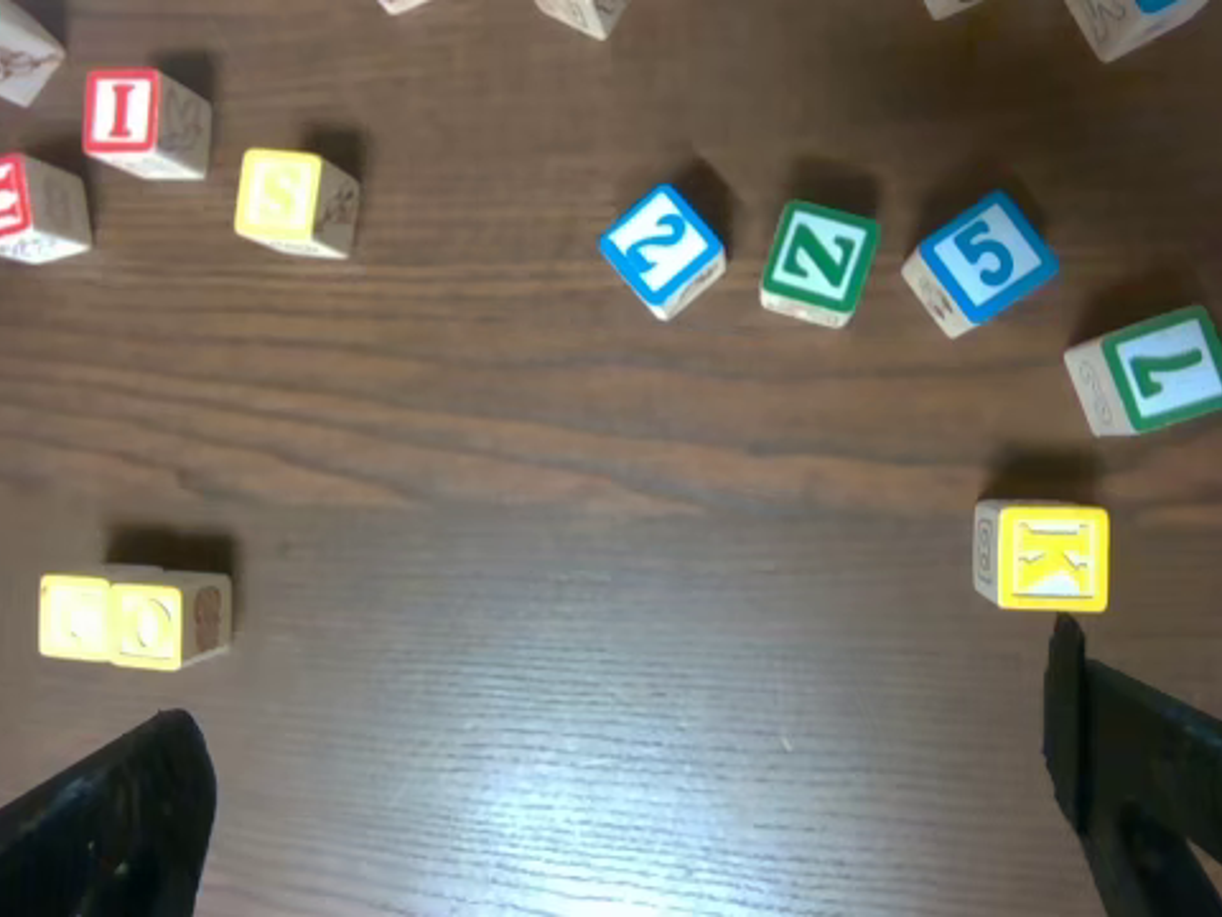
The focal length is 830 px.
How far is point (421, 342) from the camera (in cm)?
30.8
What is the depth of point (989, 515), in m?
0.253
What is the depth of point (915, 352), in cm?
27.7
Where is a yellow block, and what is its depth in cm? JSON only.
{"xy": [1055, 536], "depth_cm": 24.0}
